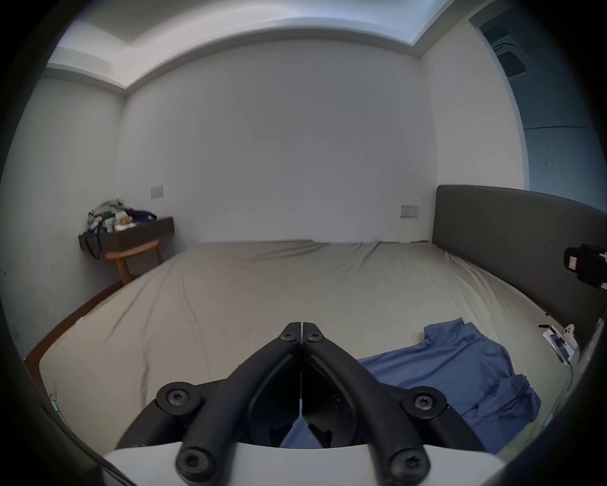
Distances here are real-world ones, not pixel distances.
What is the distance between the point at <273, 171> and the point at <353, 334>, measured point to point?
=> approx. 115.9cm
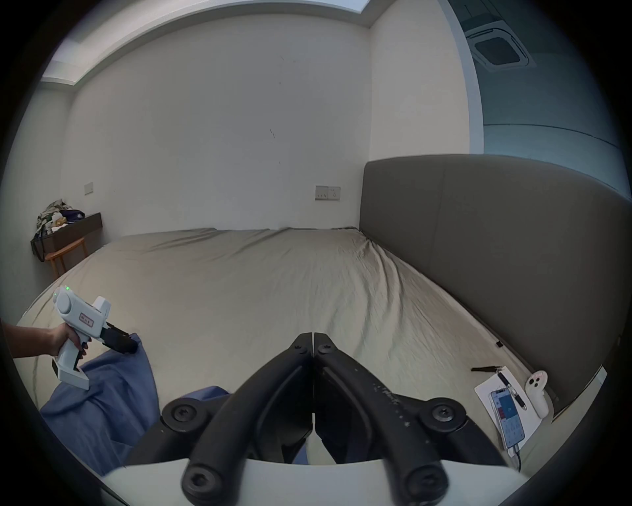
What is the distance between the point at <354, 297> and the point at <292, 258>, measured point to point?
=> approx. 36.0cm
